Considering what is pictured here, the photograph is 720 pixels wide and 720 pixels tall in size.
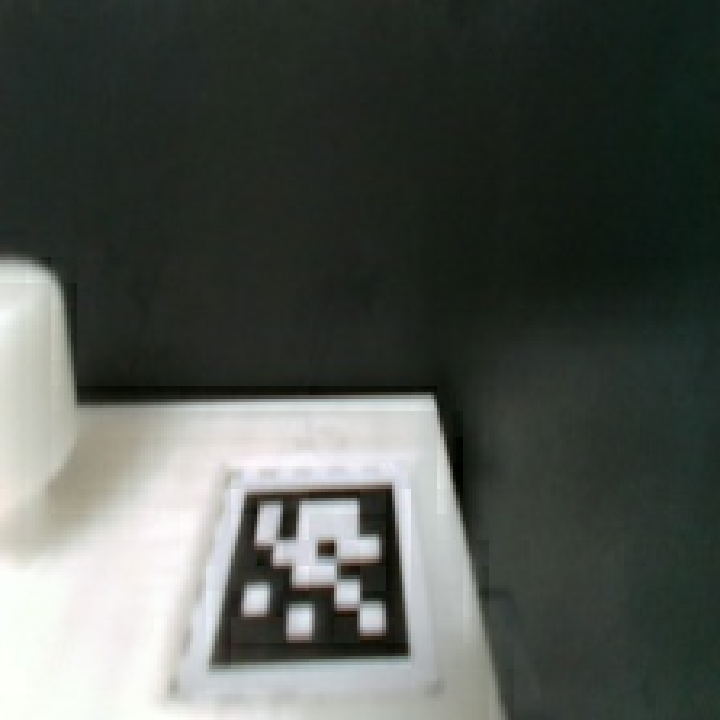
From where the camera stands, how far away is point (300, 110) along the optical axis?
0.08m

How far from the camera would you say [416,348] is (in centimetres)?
8.5

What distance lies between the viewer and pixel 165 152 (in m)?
0.08

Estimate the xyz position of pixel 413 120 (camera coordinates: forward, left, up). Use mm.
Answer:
(77, -7, 20)

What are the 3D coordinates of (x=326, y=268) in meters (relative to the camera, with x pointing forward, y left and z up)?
(0.081, 0.006, 0.008)

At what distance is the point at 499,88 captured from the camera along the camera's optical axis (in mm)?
76

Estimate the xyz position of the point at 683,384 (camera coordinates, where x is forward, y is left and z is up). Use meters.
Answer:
(0.087, -0.054, -0.003)

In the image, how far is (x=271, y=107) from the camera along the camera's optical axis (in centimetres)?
7.6

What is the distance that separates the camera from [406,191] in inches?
3.12

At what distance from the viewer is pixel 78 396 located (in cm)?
8.5

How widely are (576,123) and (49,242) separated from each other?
3.23 inches

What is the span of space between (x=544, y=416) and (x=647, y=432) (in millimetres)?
18

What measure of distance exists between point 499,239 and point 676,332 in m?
0.03

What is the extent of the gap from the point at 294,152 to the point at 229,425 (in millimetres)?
26

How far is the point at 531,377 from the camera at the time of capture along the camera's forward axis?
0.282ft

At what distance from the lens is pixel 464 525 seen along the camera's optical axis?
92mm

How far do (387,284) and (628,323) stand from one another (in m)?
0.04
